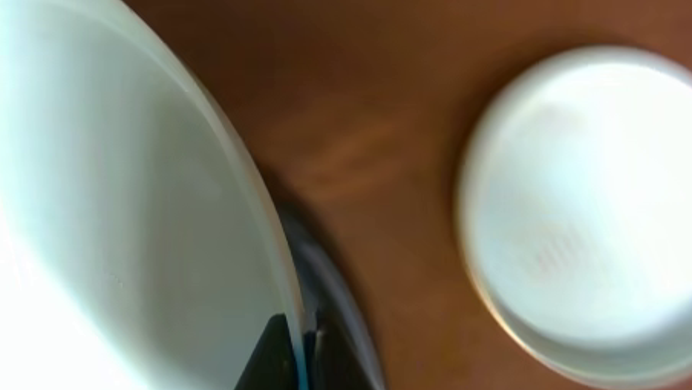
Prompt: Is the surface at (271, 159) or is the surface at (629, 103) the farther one from the camera? Reply in plain English.
Response: The surface at (629, 103) is farther.

Prompt: In this picture, how far from the camera is the surface at (519, 149)? Reply in plain English.
Response: 31.6 cm.

Prompt: Less than 14 cm between the lens and the surface at (475, 205)?
Response: no

Prompt: What is the depth value of the surface at (328, 6)? Reply in plain English.
Response: The camera is 30.0 cm from the surface at (328, 6).

Prompt: For this image, determine the depth of the surface at (381, 344). Reply in plain English.
Response: It's roughly 29.8 cm from the lens.

